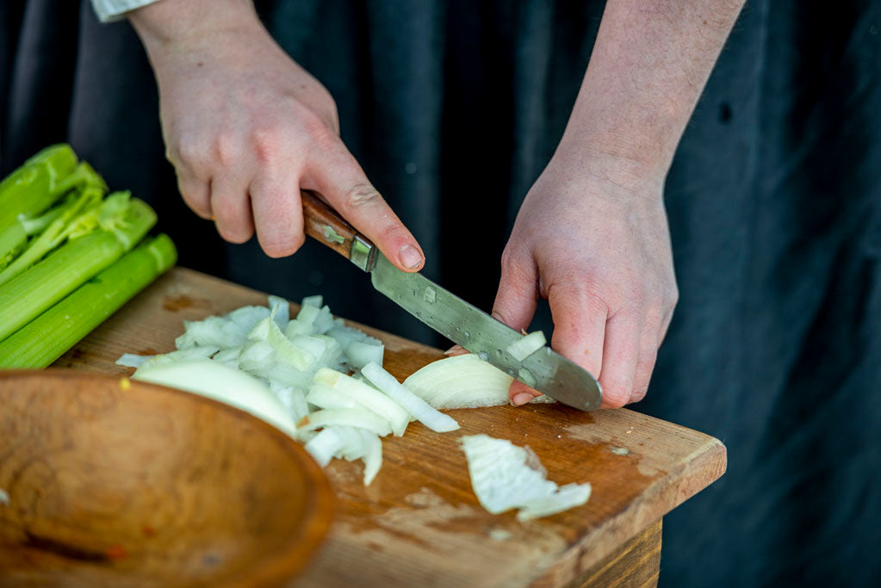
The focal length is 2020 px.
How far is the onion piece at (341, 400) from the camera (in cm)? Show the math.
Endpoints: (313, 385), (370, 412)
True size ~ 3.2 cm
Apparent size = sqrt((370 - 313)**2 + (412 - 385)**2) = 63 px
Depth = focal length * true size / apparent size = 2020 * 3.2 / 63 = 102.6 cm
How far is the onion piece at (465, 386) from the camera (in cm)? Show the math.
Endpoints: (403, 385), (511, 377)
True size ~ 5.6 cm
Apparent size = sqrt((511 - 403)**2 + (385 - 377)**2) = 108 px
Depth = focal length * true size / apparent size = 2020 * 5.6 / 108 = 104.7 cm
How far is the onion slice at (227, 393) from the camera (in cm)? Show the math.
Endpoints: (135, 372), (296, 431)
True size ~ 8.2 cm
Apparent size = sqrt((296 - 135)**2 + (431 - 372)**2) = 171 px
Depth = focal length * true size / apparent size = 2020 * 8.2 / 171 = 96.9 cm
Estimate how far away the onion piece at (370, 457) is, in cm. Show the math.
Endpoints: (364, 430), (369, 485)
True size ~ 2.7 cm
Apparent size = sqrt((369 - 364)**2 + (485 - 430)**2) = 55 px
Depth = focal length * true size / apparent size = 2020 * 2.7 / 55 = 99.2 cm
